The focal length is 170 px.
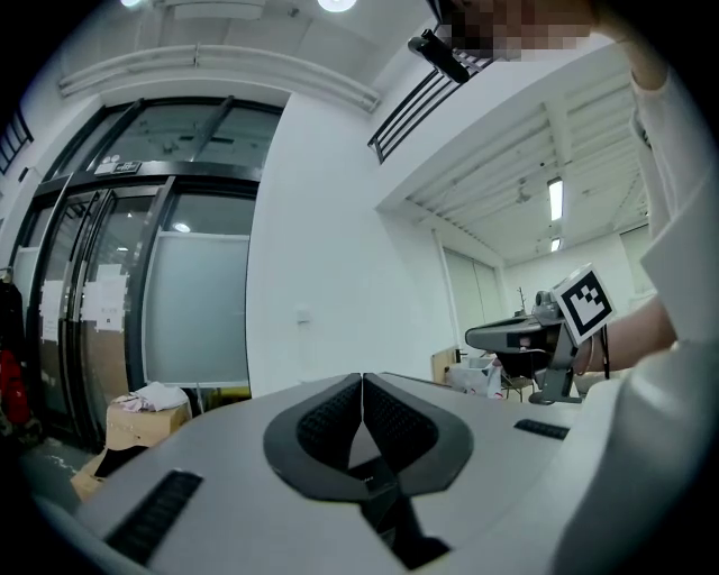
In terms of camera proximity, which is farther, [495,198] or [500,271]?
[500,271]

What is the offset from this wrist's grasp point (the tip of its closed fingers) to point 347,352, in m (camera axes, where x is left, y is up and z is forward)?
(0.099, -0.424, 1.168)

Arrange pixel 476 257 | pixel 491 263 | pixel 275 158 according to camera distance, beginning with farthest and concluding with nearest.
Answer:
pixel 491 263
pixel 476 257
pixel 275 158

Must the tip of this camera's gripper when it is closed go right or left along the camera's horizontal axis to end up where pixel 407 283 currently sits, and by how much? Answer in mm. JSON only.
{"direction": "right", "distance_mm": 515}

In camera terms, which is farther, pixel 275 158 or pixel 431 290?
pixel 431 290

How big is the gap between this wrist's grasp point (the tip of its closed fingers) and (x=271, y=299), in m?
1.128

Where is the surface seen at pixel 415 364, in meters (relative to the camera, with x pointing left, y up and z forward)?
(-0.577, -0.762, 1.631)

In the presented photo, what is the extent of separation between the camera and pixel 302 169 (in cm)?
141.2

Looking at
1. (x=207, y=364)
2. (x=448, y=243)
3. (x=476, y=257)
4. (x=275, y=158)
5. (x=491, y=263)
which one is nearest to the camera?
(x=207, y=364)

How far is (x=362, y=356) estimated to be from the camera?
52.57 inches

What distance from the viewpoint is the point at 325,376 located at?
1.143 meters

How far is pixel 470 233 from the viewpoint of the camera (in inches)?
118.27

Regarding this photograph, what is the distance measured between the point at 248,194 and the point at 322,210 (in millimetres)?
879

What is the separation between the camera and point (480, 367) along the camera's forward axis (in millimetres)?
1769

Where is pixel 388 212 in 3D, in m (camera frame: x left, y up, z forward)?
(-0.347, 0.948, 1.923)

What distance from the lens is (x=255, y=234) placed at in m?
1.084

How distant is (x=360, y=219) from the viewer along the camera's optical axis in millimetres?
1647

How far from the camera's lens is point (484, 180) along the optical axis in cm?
162.2

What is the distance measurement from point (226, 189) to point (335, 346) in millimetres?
1890

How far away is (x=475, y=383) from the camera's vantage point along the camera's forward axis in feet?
4.810

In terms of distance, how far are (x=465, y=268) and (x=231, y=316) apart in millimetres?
3875

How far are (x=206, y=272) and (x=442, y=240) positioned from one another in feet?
10.393

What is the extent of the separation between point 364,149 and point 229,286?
245.2cm

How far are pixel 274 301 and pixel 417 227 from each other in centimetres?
202.2

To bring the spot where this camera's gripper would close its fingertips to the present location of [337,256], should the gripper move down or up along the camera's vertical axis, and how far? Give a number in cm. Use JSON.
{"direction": "up", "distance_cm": 34.7}

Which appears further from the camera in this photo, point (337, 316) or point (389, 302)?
point (389, 302)

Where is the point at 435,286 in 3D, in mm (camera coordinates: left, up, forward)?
(-997, 55, 2114)
